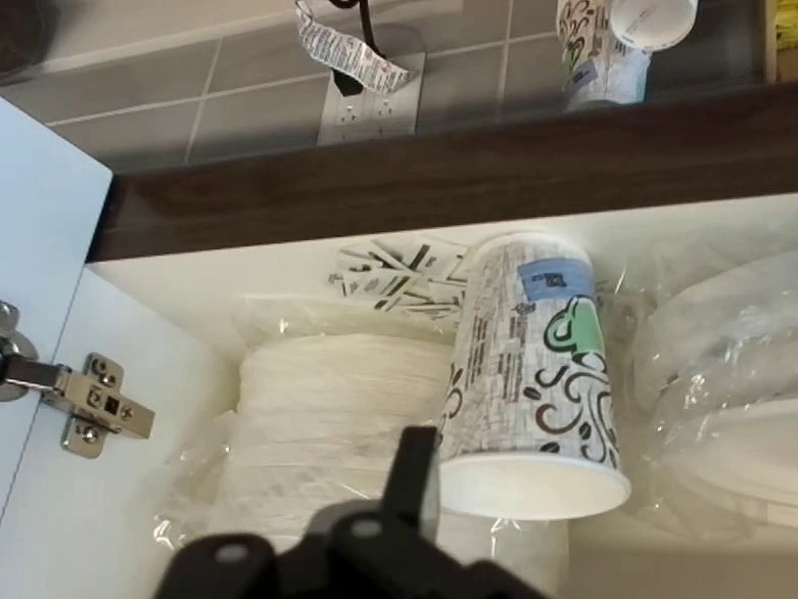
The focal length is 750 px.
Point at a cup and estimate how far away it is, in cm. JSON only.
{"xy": [531, 369], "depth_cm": 30.3}
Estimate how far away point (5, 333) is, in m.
0.36
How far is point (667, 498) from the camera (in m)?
0.46
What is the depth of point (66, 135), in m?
1.00
